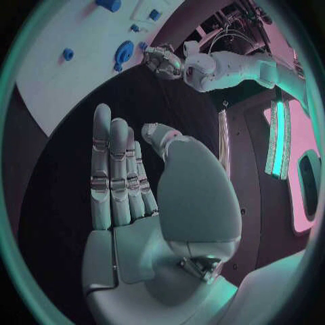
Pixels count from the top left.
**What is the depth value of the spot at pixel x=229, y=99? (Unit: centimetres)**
201.2cm or so.

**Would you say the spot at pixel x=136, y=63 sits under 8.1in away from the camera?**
No

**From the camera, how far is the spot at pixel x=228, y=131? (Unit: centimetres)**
It's about 190.3cm away.

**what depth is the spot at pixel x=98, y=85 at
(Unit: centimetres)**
Around 18.9cm.

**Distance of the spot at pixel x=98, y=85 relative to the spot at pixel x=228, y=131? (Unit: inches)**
About 103.0in, straight-line.

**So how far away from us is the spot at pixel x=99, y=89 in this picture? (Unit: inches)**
Somewhere near 8.2in.

